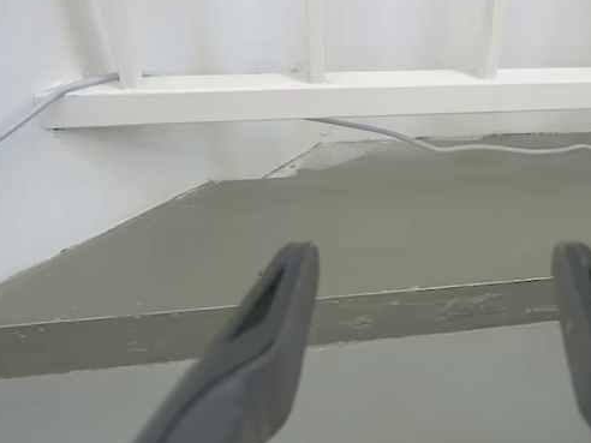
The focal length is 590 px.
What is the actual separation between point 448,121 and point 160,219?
0.469 metres

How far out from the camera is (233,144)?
34.15 inches

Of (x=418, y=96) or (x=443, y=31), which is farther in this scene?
(x=443, y=31)

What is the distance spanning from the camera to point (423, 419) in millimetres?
597

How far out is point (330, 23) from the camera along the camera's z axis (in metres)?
0.859

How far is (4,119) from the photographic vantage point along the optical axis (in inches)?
24.90

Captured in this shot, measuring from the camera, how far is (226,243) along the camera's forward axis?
0.745 metres

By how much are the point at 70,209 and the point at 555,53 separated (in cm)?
74.3

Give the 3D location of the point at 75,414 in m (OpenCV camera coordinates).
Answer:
(-0.224, 0.201, 0.655)

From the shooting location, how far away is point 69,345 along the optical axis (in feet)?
2.220

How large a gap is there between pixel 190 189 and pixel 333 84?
0.287 meters

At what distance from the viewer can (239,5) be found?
76.9 centimetres

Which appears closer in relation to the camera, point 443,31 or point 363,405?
point 363,405

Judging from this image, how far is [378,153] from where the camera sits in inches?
35.20

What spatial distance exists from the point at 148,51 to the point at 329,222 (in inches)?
11.39

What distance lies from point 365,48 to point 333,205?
0.267 m

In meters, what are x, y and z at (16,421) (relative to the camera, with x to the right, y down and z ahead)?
(-0.280, 0.205, 0.655)

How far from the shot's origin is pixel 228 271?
700 mm

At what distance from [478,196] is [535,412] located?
0.314 meters

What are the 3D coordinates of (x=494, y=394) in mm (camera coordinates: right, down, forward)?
(215, 190, 610)
